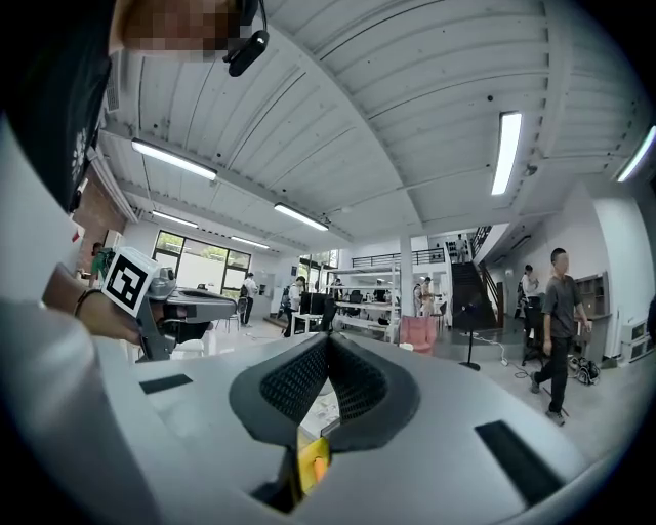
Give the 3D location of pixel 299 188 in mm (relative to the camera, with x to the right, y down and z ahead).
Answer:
(-499, -1201, 2507)

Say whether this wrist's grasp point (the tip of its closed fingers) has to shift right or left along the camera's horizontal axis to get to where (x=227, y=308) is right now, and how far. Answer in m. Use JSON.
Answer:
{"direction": "left", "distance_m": 0.146}

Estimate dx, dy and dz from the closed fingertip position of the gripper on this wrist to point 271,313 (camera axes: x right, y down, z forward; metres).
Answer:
(-2.256, 2.088, 5.596)

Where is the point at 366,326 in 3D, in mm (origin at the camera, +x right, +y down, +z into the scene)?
(761, 1390, 2988)

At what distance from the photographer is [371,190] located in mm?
2404

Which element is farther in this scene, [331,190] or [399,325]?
[399,325]

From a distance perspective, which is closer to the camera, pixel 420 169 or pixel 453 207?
pixel 420 169

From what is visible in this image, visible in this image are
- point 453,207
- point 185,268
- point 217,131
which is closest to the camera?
point 217,131

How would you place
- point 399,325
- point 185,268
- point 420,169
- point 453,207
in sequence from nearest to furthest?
point 420,169
point 453,207
point 399,325
point 185,268

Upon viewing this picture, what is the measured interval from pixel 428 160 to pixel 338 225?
8.085ft

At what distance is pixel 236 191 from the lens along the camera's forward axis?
2.580m

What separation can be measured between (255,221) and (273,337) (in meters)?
3.112

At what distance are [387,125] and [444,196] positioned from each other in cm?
166.6

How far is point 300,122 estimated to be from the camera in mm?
1336

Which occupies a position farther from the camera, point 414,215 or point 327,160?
point 414,215

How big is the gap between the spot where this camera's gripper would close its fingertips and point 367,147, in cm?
208.1

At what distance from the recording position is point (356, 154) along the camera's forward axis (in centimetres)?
172.5

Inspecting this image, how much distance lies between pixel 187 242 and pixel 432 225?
7.602 metres

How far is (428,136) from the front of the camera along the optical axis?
1282 millimetres

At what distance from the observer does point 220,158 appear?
5.810ft

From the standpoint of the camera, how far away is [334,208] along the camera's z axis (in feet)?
10.116

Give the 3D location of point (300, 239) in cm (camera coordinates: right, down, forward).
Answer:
(-93.4, -63.1, 508.1)

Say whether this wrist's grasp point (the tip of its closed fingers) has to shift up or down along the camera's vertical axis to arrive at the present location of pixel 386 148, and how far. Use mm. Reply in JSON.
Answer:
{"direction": "up", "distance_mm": 1348}

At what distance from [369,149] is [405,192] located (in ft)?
2.679

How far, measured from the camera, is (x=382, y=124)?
1280mm

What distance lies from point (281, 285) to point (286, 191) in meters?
4.147

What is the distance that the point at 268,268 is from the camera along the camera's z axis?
5.869 metres
